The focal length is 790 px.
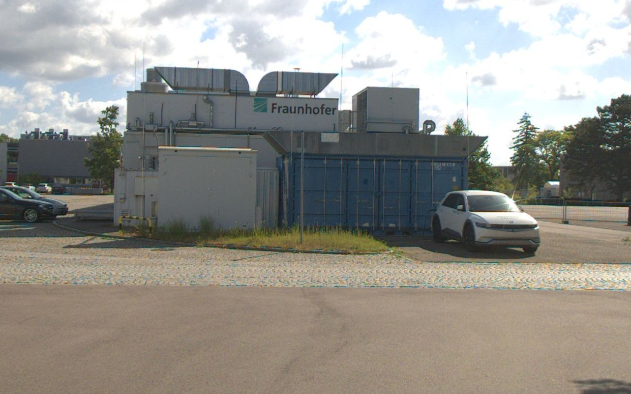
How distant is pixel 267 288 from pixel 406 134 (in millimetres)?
20612

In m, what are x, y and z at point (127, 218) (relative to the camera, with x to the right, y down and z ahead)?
(-6.85, 0.77, 28.83)

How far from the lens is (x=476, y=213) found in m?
21.9

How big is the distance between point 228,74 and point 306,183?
8188 millimetres

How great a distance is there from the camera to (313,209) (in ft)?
86.0

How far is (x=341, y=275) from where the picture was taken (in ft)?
49.5

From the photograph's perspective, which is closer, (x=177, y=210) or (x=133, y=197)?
(x=177, y=210)

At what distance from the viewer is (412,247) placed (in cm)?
2268

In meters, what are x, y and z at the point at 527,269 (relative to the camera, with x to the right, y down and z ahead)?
(4.57, 1.49, 17.26)

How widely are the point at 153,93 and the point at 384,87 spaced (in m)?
9.36

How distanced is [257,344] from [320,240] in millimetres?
14119

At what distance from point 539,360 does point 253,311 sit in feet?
12.4

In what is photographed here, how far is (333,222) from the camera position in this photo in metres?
26.3

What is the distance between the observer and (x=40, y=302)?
1036 centimetres

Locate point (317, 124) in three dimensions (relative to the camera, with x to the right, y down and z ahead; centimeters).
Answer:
(10, -287, 3257)

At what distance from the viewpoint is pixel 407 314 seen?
397 inches

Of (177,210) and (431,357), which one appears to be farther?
(177,210)

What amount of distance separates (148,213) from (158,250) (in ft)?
24.6

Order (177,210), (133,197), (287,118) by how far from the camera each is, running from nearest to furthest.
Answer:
(177,210)
(133,197)
(287,118)

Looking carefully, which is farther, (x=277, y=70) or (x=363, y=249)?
(x=277, y=70)

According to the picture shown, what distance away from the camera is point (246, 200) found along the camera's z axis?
2523 centimetres

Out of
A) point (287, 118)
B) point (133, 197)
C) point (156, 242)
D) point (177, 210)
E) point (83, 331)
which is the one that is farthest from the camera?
point (287, 118)

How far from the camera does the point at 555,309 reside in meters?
11.0
